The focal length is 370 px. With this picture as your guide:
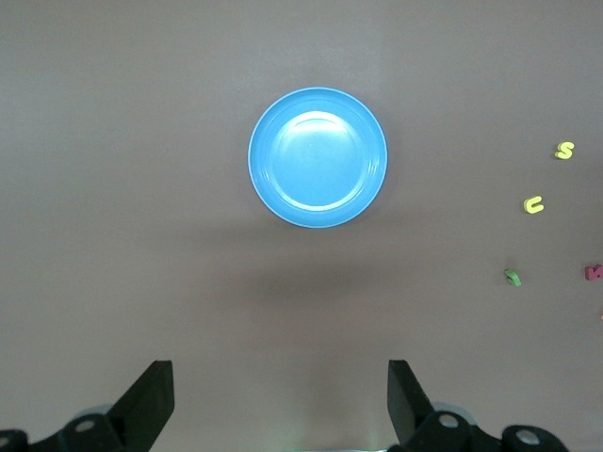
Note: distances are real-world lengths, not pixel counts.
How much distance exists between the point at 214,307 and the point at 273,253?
13.5 cm

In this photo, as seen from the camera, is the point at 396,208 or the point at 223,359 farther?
the point at 223,359

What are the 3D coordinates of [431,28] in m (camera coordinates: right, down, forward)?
(0.176, -0.279, 0.501)

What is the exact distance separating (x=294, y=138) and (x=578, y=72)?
1.351 ft

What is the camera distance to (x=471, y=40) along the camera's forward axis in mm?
504

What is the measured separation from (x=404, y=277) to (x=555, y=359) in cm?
30.6

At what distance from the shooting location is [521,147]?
1.760 feet

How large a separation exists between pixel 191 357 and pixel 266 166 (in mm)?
349

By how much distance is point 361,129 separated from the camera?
0.522 metres

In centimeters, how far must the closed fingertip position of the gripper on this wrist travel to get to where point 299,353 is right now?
47.5

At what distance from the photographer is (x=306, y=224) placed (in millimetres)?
543

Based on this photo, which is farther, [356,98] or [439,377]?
[439,377]

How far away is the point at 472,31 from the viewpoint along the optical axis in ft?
1.645

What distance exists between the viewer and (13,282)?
59.1 centimetres

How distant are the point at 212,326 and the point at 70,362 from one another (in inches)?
10.26

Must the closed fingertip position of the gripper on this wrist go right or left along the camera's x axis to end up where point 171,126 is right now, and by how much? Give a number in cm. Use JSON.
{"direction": "left", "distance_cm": 18.5}

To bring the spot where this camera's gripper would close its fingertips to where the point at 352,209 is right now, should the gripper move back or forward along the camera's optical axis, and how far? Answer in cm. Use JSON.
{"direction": "forward", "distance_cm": 37.7}

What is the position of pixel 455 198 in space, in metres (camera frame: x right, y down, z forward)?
(0.230, -0.049, 0.554)

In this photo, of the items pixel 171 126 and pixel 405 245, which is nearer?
pixel 171 126

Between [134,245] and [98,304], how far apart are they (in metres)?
0.124

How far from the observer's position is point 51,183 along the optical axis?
1.815 feet

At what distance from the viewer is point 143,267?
1.914 ft

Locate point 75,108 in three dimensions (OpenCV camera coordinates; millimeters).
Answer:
(-334, -177, 529)

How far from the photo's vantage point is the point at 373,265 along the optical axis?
1.900 ft

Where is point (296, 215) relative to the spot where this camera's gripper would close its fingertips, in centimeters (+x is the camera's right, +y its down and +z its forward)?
(-0.2, -8.4, 38.0)
